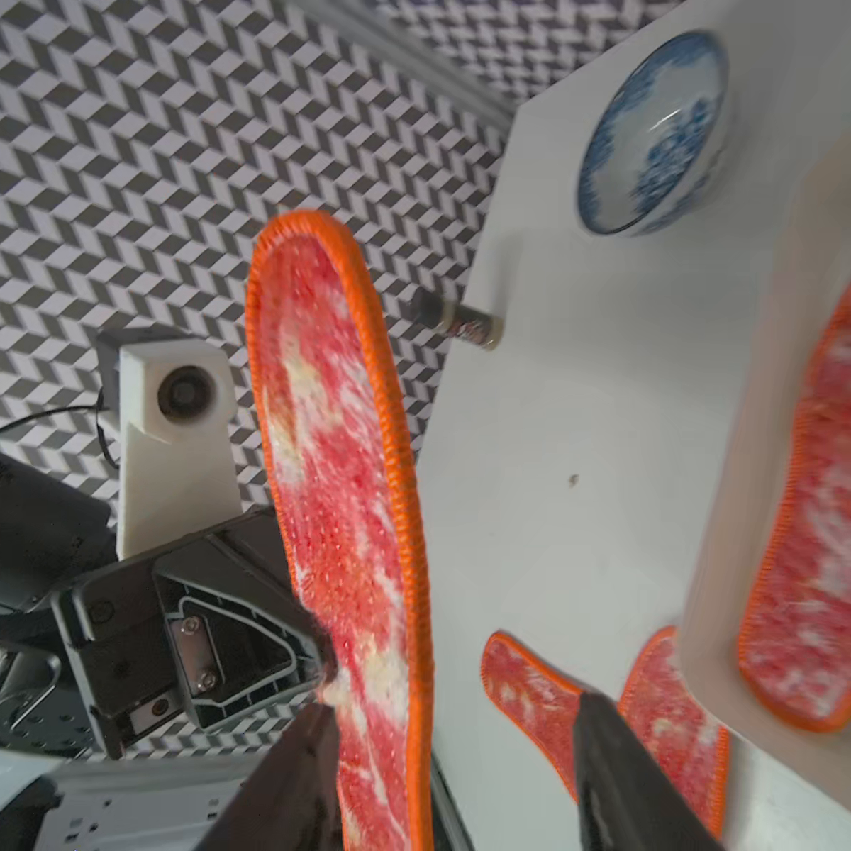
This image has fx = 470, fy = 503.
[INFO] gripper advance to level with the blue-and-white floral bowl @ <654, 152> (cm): 34.7
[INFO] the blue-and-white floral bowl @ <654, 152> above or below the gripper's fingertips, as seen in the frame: above
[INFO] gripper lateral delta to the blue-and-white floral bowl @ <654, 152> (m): 0.172 to the right
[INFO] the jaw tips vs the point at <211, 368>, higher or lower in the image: lower
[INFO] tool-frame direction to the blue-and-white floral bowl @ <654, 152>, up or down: up
